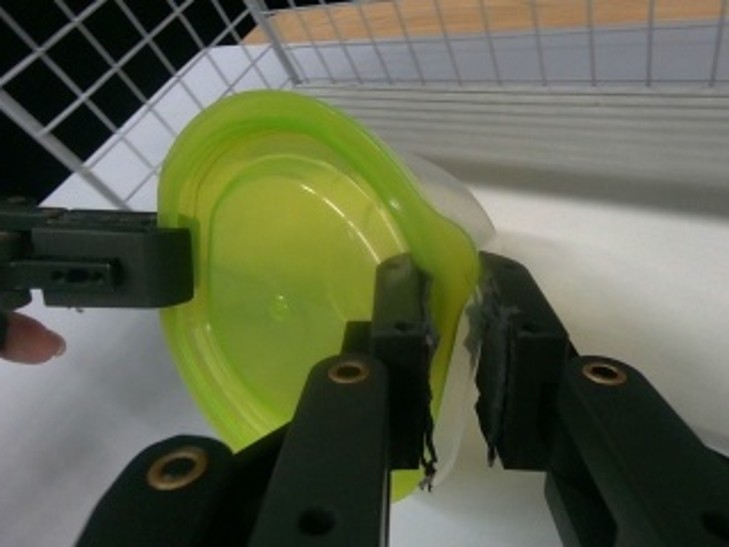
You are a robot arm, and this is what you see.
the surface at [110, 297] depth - 13.4 cm
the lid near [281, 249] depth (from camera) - 14.0 cm
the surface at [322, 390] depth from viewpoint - 6.6 cm
